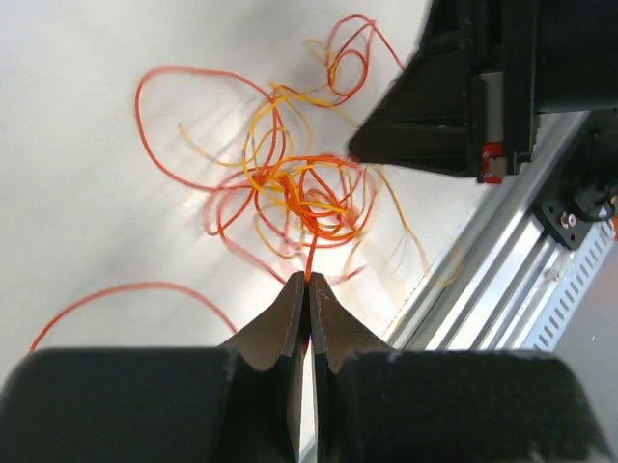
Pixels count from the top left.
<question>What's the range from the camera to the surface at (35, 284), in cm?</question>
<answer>21.9 cm</answer>
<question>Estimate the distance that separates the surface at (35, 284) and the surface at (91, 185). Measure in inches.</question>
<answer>2.5 in</answer>
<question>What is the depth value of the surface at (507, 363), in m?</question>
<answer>0.031 m</answer>
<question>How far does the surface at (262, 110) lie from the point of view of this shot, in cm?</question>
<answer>25.9 cm</answer>
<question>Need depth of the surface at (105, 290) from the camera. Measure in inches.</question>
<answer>9.1 in</answer>
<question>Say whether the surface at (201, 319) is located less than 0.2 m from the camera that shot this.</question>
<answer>No</answer>
